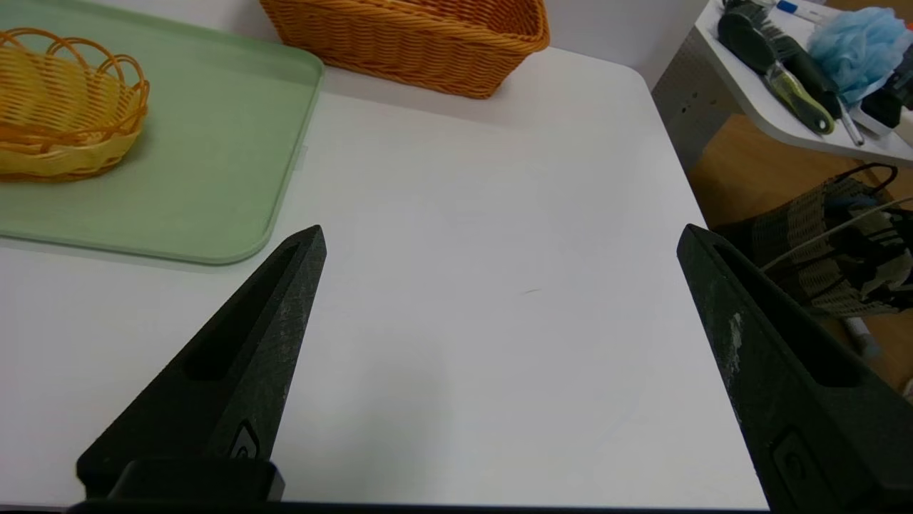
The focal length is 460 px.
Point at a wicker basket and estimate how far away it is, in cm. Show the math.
Location: (442, 45)
Endpoints: (304, 49), (543, 49)
Apparent size = 543 - 304 = 239 px
Physical size ≈ 23.7 cm
Distance = focal length · physical size / apparent size = 460 · 23.7 / 239 = 45.6 cm
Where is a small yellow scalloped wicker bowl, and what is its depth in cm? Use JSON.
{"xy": [74, 109], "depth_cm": 34.0}
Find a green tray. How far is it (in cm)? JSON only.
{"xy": [182, 205], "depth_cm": 32.9}
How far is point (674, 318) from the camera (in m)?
0.377
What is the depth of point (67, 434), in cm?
23.3
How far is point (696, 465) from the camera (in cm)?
30.4
